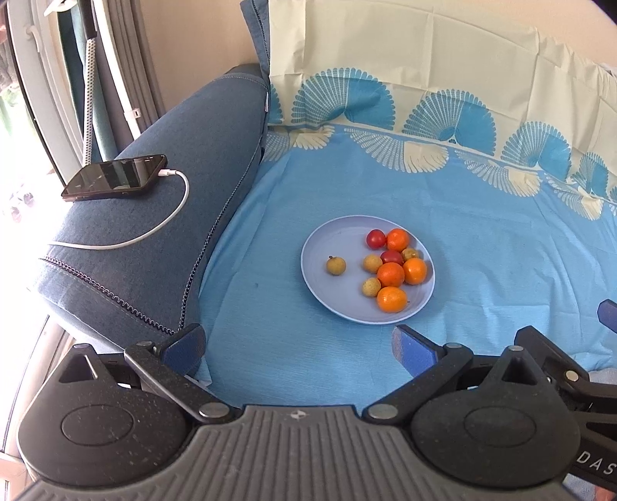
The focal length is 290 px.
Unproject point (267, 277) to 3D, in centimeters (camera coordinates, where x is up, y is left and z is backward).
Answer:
(-2.8, 5.0, -41.6)

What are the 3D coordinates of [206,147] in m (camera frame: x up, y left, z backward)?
(0.176, 0.152, -0.416)

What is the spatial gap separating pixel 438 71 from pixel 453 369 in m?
0.730

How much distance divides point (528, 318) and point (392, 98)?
1.866 ft

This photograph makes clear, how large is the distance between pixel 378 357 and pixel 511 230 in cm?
40.5

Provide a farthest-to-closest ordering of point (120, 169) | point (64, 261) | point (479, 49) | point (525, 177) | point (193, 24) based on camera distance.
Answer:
point (193, 24)
point (525, 177)
point (479, 49)
point (120, 169)
point (64, 261)

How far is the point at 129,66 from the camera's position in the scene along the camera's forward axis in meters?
0.642

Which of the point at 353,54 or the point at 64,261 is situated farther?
the point at 353,54

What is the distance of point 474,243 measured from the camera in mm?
451

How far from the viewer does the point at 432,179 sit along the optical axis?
1.855 ft

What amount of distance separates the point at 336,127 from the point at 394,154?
0.525 feet

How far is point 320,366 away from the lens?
1.084ft

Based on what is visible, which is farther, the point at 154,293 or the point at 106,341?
the point at 154,293

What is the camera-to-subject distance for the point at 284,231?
47.3 centimetres

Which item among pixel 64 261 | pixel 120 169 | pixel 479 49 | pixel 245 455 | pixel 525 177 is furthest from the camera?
pixel 525 177

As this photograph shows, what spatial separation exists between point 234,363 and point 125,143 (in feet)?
2.556

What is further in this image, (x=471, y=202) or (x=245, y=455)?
(x=471, y=202)

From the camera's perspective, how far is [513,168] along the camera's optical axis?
59.7 cm

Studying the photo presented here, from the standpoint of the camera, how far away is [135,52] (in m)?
0.646

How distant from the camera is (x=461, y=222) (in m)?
0.484

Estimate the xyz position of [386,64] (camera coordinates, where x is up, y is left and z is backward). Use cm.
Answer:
(46.2, -20.3, -54.7)

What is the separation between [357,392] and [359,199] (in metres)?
0.347

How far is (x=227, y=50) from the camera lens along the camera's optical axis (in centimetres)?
71.9
